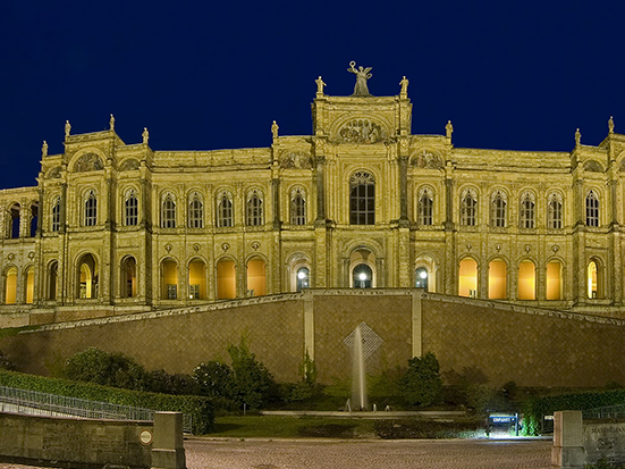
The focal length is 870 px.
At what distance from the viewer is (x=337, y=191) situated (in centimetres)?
5959

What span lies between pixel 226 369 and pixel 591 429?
25098 millimetres

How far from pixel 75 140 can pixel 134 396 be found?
113 ft

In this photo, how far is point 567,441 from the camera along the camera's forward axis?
64.7 feet

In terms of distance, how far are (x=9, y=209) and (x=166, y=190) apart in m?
14.9

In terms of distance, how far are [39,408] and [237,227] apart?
28333 mm

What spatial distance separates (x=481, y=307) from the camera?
4724 centimetres

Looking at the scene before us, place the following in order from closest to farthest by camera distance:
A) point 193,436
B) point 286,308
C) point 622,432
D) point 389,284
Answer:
point 622,432
point 193,436
point 286,308
point 389,284

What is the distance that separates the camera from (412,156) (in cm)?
6131

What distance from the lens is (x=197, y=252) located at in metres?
62.7

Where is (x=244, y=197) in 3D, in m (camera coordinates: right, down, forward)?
(-4.82, -2.67, 62.56)

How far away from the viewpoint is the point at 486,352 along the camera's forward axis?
152 feet

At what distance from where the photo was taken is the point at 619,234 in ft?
199

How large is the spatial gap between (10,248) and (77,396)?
36.0 m

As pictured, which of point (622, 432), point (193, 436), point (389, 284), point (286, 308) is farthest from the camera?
point (389, 284)

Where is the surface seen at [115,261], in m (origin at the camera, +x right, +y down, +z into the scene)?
(-13.75, 1.91, 61.84)

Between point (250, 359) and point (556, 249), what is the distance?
2830cm

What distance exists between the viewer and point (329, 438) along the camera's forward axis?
32.4 m

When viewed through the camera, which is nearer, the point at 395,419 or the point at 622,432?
the point at 622,432

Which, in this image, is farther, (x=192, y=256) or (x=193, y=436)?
(x=192, y=256)

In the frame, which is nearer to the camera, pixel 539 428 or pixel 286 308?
pixel 539 428

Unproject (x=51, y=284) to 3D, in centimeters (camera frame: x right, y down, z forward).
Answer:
(-1930, 371, 6593)

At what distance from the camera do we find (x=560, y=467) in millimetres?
19668
